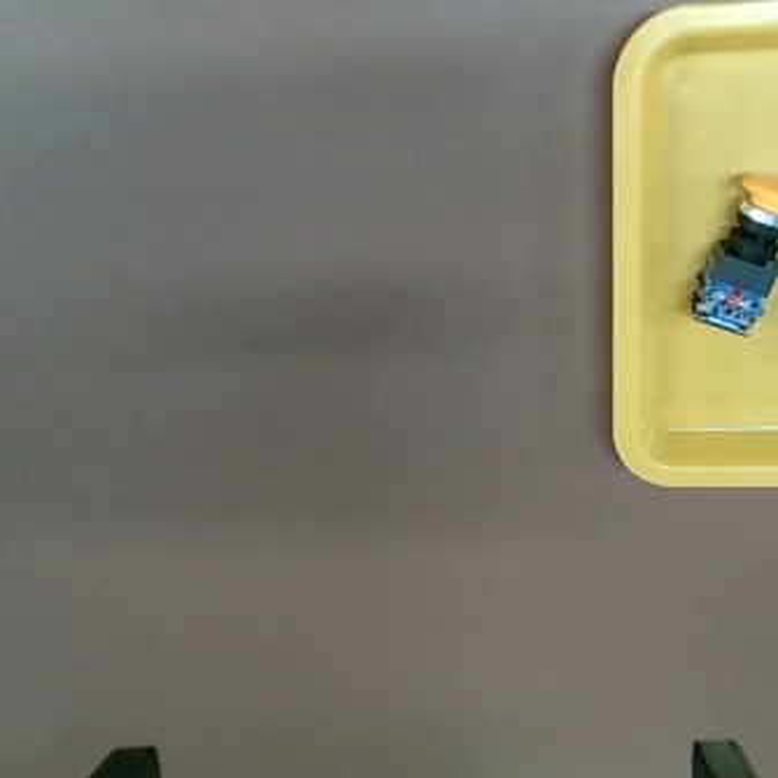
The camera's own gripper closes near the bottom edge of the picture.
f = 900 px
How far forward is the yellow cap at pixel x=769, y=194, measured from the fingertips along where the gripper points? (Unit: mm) That'd be 309 millimeters.
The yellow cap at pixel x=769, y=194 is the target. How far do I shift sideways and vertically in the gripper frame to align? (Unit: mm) You'd move 157 millimeters right and 145 millimeters up.
